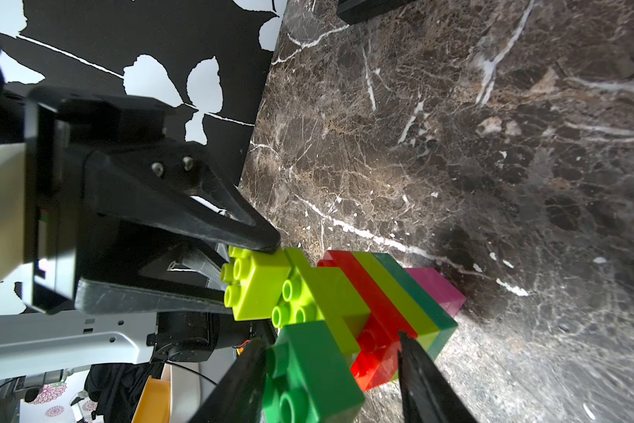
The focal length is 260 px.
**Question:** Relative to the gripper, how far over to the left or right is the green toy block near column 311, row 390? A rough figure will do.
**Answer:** left by 6 millimeters

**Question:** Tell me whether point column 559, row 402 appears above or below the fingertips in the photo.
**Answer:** below

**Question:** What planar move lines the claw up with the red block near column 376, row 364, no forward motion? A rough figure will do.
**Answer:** right by 20 millimeters; down by 27 millimeters

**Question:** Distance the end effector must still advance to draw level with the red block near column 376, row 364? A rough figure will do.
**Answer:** 12 millimeters

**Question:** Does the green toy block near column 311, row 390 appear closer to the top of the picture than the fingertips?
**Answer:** no

